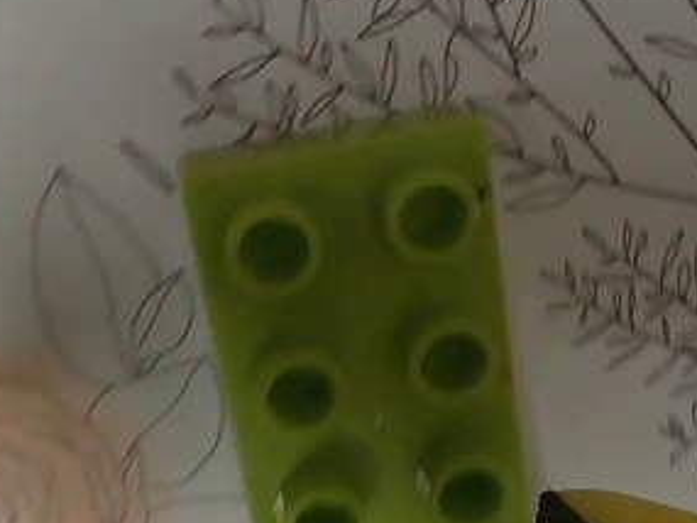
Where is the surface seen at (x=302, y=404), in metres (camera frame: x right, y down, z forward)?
(-0.005, 0.015, 0.102)

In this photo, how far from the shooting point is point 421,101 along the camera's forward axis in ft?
0.346

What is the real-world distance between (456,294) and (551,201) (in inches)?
0.76

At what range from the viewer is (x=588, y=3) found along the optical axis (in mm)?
105

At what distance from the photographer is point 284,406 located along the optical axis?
102 millimetres

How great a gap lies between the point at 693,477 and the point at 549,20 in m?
0.063

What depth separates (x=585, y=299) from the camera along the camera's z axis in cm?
11.8

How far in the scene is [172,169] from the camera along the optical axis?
0.103 m

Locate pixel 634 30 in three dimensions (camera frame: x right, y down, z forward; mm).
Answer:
(31, -26, 107)

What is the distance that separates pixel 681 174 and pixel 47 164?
2.84 inches

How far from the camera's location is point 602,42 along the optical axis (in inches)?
4.22

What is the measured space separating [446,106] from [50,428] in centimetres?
5.9

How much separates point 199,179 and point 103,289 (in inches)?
0.75

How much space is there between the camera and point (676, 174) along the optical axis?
4.50 inches

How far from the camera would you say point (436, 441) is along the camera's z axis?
108mm

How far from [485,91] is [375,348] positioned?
0.031m

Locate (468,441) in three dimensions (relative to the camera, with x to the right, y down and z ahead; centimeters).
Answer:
(1.3, 1.9, 10.7)

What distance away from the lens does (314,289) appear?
99 mm
